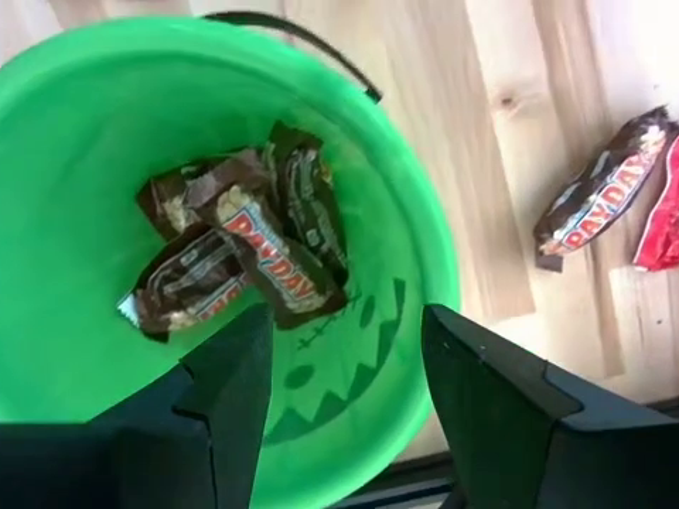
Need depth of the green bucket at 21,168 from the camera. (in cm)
14.7 cm.
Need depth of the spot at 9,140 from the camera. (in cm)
13.3 cm.
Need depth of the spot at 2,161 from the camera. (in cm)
13.7 cm.
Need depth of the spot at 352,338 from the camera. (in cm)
20.5 cm.
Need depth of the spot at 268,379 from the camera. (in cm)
9.5 cm.
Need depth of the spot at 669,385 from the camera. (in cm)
29.2 cm.
